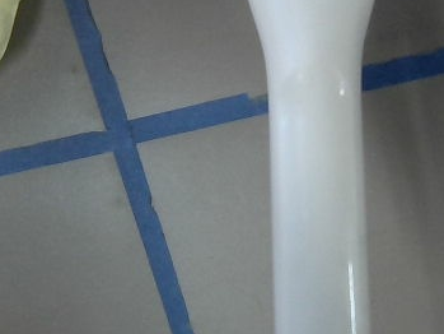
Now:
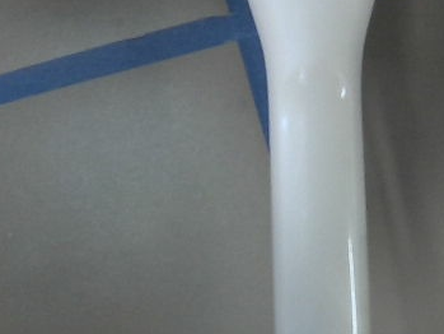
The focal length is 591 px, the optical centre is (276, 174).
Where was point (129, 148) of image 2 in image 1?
[25, 234]
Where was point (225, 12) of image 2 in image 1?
[103, 129]
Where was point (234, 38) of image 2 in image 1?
[111, 150]
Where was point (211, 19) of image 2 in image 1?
[92, 134]
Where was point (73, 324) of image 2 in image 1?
out of view
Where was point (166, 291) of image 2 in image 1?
out of view
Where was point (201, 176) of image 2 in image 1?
[87, 259]
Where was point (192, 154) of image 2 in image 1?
[79, 241]
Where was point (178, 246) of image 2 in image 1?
[69, 315]
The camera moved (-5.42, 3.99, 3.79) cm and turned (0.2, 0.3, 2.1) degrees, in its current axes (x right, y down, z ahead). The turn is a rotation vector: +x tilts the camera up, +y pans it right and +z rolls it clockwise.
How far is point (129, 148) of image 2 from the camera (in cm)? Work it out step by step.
Match in image 1: (25, 234)
Lens distortion: small
Without the rotation = (25, 234) rotated by (-0.2, -0.3, -2.1) degrees = (24, 245)
Disparity in x = 24 − 129 = -105 px
Pixels from centre = 24 − 276 = -252 px
Depth = (focal length × move right − pixels from centre × move ahead) ÷ disparity = (591 × (-5.42) − (-252) × 3.79) ÷ (-105) = (-3203.22 − (-955.08)) ÷ (-105) = -2248.14 ÷ (-105) = 21.4 cm
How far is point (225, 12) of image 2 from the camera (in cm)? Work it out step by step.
Match in image 1: (103, 129)
Lens distortion: small
Without the rotation = (103, 129) rotated by (-0.2, -0.3, -2.1) degrees = (98, 137)
Disparity in x = 98 − 225 = -127 px
Pixels from centre = 98 − 276 = -178 px
Depth = (focal length × move right − pixels from centre × move ahead) ÷ disparity = (591 × (-5.42) − (-178) × 3.79) ÷ (-127) = (-3203.22 − (-674.62)) ÷ (-127) = -2528.6 ÷ (-127) = 19.9 cm
